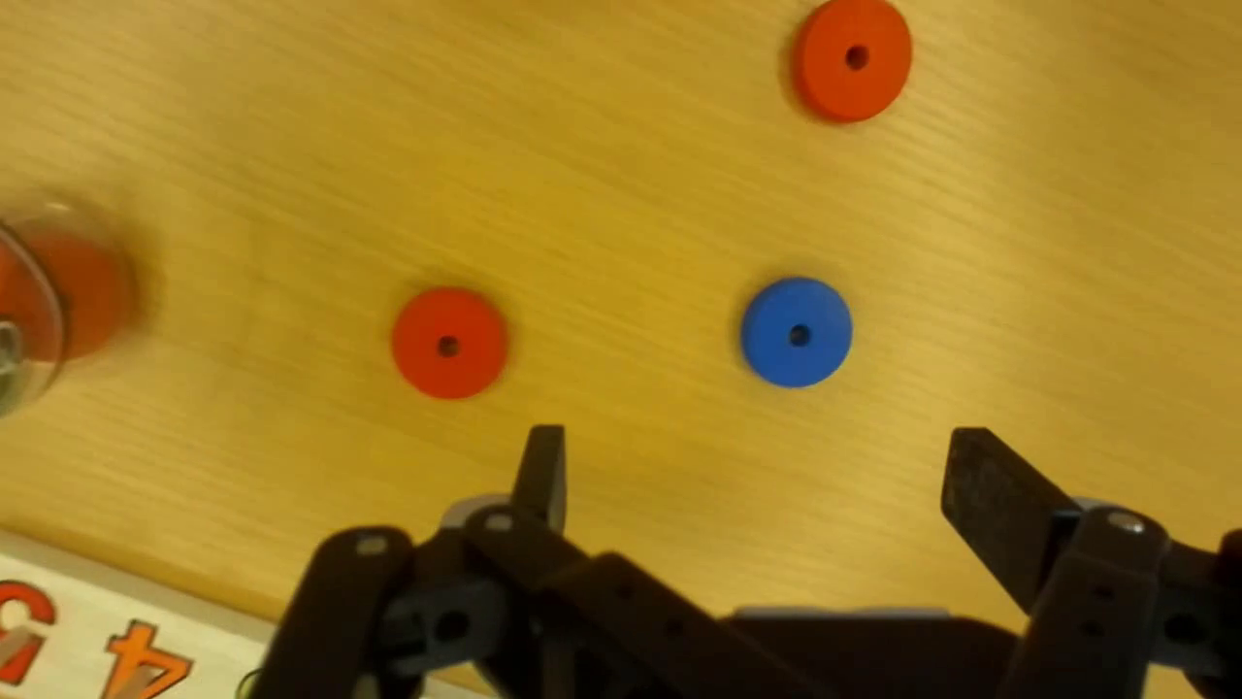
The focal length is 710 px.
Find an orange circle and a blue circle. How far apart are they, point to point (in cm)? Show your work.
Orange circle: pixel (856, 51), depth ≈ 22.3 cm
Blue circle: pixel (796, 323), depth ≈ 24.3 cm
Gap in the image plane ≈ 8.5 cm
Depth gap = 24.3 - 22.3 = 2.0 cm
Straight-line distance = √(gap in the image plane² + depth gap²) = √(8.5² + 2.0²) = 8.7 cm
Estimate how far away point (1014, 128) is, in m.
0.238
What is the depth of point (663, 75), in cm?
22.5
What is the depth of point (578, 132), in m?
0.228
